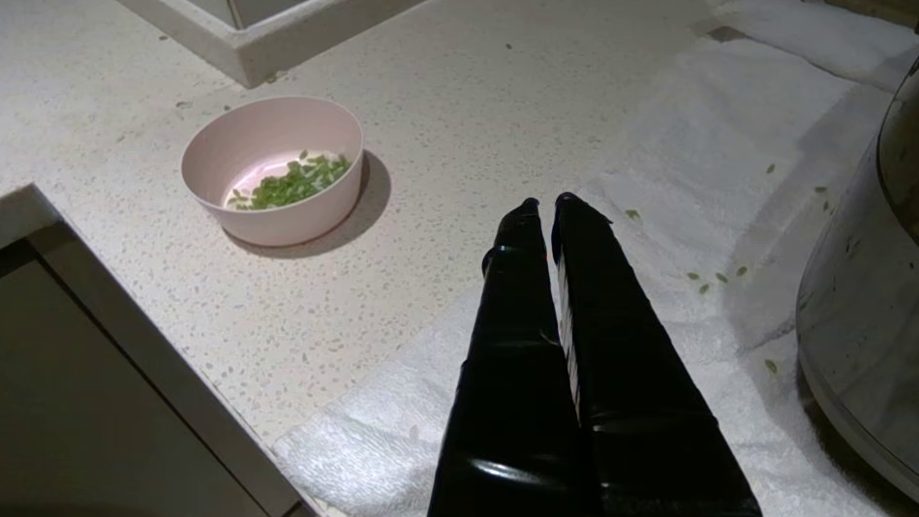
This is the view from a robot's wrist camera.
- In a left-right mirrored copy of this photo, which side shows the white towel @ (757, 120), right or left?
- left
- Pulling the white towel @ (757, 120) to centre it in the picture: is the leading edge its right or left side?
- left
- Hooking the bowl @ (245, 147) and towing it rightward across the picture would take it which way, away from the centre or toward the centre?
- toward the centre
